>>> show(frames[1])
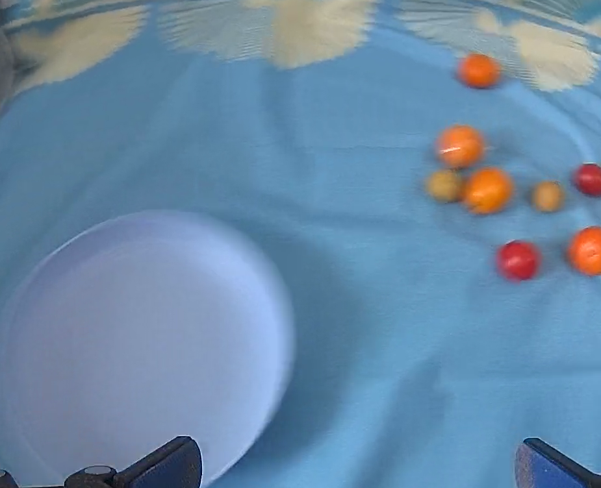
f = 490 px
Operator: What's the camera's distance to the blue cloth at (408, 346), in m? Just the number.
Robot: 0.300
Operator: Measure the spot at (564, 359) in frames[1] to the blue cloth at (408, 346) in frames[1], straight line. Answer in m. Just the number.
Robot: 0.116
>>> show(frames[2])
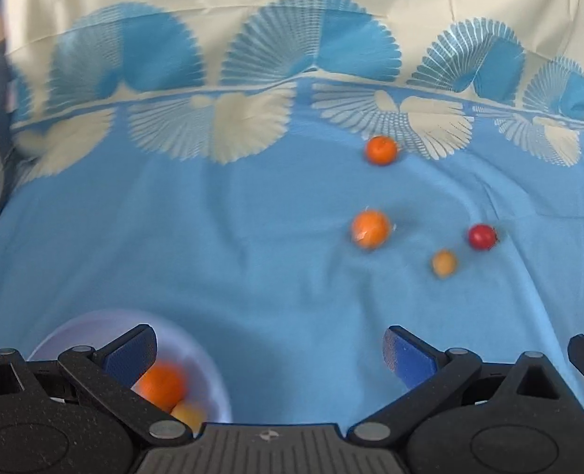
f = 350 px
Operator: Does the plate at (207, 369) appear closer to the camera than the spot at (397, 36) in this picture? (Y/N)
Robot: Y
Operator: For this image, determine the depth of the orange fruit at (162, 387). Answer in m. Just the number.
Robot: 0.232
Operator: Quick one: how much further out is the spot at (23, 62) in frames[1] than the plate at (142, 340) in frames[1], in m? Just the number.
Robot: 0.208
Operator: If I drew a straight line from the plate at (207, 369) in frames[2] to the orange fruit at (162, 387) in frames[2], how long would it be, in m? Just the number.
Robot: 0.038
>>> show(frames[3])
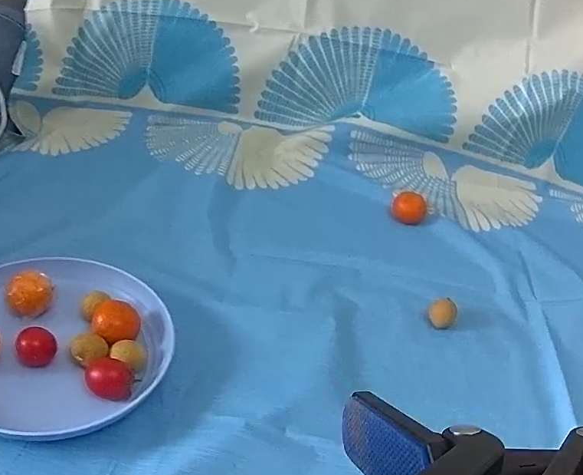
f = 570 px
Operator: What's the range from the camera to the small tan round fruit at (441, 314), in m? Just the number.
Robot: 0.503
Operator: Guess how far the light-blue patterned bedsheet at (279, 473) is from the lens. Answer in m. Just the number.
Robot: 0.357
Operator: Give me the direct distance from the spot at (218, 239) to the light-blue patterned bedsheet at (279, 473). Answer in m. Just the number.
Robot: 0.279
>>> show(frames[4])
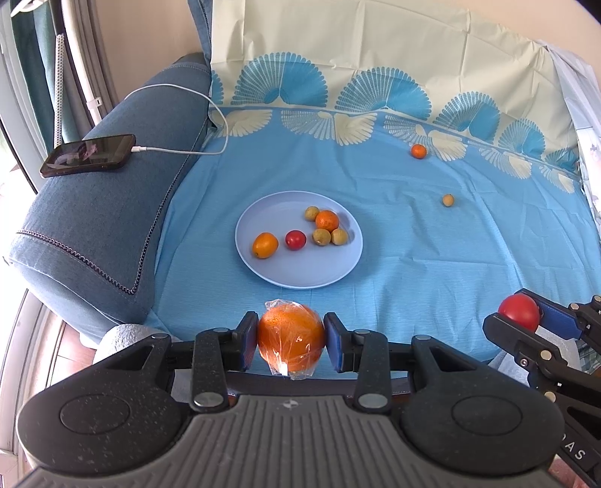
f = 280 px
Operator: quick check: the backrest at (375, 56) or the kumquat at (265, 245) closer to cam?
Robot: kumquat
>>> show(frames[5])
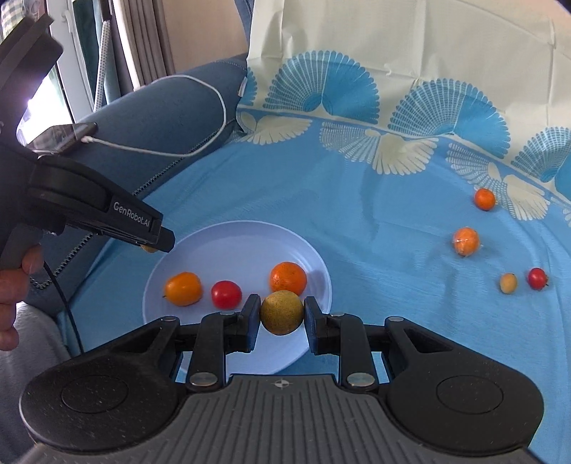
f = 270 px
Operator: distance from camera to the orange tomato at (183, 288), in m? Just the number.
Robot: 0.261
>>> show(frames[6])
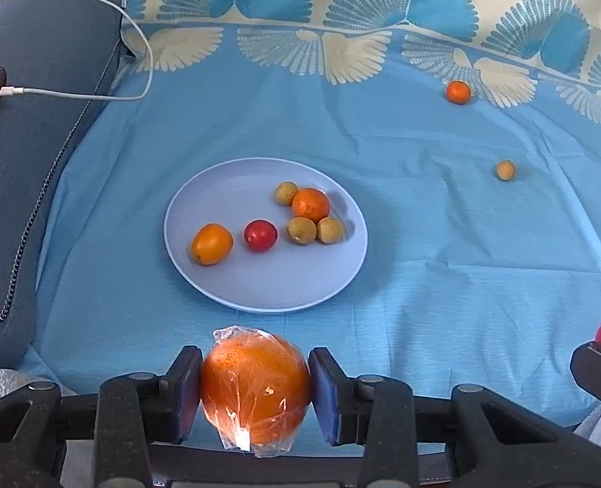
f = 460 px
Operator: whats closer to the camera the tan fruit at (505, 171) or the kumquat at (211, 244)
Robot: kumquat
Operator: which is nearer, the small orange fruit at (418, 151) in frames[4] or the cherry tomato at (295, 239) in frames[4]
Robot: cherry tomato
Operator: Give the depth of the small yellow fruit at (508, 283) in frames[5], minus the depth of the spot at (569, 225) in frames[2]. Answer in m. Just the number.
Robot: -0.138
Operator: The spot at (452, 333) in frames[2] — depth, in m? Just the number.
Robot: 0.297
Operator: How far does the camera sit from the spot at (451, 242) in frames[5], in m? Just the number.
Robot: 0.319
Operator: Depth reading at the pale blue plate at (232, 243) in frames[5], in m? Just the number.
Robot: 0.328
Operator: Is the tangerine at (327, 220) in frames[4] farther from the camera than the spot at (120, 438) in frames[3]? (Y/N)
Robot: Y
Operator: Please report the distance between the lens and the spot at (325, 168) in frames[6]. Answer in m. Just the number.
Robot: 0.540
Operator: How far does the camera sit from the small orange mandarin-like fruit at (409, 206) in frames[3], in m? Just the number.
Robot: 0.636
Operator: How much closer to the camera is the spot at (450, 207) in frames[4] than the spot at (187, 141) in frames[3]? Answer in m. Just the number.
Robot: 0.208
